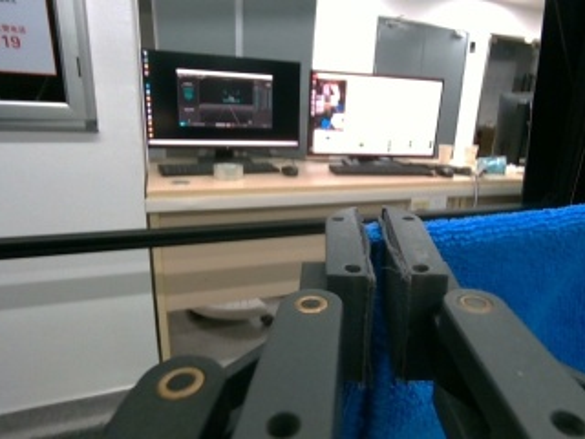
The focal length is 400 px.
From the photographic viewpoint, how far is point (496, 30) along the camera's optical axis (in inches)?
179.82

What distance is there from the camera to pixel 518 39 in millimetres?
4769

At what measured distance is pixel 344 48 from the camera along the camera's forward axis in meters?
4.021

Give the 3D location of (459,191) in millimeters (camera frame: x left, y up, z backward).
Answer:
(-674, 114, -1537)

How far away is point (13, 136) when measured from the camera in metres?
1.015

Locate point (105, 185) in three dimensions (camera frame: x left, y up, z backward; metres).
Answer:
(0.501, 0.091, -1.112)

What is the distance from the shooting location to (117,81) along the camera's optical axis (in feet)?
3.479

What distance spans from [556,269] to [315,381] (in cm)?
11.7

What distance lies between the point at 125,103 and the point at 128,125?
0.057m

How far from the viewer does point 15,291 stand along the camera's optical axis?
3.672 ft

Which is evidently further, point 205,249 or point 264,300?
point 264,300

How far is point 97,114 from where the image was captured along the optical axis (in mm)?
1061

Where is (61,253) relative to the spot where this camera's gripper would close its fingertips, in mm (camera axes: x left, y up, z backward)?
(499, -64, -753)

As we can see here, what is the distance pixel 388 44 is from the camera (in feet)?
13.811

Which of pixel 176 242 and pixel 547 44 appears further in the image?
pixel 547 44

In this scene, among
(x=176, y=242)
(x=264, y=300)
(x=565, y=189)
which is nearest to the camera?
(x=176, y=242)

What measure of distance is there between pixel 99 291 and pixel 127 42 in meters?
0.689

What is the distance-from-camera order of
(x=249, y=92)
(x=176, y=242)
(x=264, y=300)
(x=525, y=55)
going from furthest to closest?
(x=525, y=55) → (x=264, y=300) → (x=249, y=92) → (x=176, y=242)

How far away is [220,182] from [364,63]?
3.370 m

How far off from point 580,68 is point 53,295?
5.673 feet

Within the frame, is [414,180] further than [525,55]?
No

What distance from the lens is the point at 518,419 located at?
4.4 cm

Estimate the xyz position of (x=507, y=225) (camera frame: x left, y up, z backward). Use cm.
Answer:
(-6.6, -0.2, -11.5)

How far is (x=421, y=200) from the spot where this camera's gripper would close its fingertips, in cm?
145.9

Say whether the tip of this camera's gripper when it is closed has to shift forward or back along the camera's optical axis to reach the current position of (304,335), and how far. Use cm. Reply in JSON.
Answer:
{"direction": "back", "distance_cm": 5.0}

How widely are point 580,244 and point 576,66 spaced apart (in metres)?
1.431

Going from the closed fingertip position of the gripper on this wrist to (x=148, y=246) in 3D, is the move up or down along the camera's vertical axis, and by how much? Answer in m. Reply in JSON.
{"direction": "down", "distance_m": 0.053}
